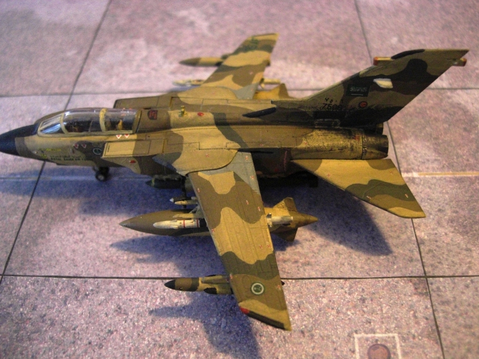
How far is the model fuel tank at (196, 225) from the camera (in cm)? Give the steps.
Endpoints: (122, 221), (316, 221)
Real size ≈ 8.5 cm
Size in pixels = 316 - 122 = 194 px
Focal length ≈ 530 px
Depth = focal length · real size / size in pixels = 530 · 8.5 / 194 = 23.2 cm
